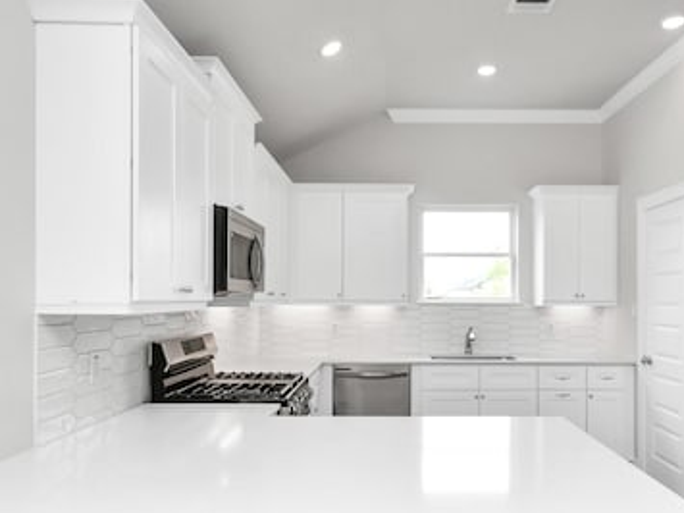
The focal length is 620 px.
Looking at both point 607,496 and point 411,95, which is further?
point 411,95

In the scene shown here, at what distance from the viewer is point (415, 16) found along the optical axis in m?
3.66

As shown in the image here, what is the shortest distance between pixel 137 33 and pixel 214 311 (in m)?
2.48

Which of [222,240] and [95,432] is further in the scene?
[222,240]

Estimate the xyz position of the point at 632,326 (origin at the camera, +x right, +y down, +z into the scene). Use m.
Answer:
(2.30, 0.56, 4.72)

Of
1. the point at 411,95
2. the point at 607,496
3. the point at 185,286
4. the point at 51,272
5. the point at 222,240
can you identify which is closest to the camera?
the point at 607,496

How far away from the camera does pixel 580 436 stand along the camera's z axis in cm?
200

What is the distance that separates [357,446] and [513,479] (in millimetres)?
565

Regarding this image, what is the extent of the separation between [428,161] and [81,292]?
157 inches

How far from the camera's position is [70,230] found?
78.8 inches

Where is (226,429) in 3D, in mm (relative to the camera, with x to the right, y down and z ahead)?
(-417, 635, 2310)

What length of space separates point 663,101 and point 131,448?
13.2ft

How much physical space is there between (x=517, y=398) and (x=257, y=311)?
88.6 inches

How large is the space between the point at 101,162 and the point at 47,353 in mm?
655

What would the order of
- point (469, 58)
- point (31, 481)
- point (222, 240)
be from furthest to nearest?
1. point (469, 58)
2. point (222, 240)
3. point (31, 481)

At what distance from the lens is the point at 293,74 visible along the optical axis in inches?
153

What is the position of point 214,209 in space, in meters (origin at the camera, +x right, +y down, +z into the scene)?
(-0.55, -0.20, 2.85)

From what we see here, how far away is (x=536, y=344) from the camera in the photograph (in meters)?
5.32

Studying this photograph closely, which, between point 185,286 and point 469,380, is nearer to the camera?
point 185,286

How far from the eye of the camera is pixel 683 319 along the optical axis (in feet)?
12.6

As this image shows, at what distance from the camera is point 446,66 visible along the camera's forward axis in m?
4.47

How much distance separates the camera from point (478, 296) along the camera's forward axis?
5.48 meters

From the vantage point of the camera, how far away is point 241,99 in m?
3.26
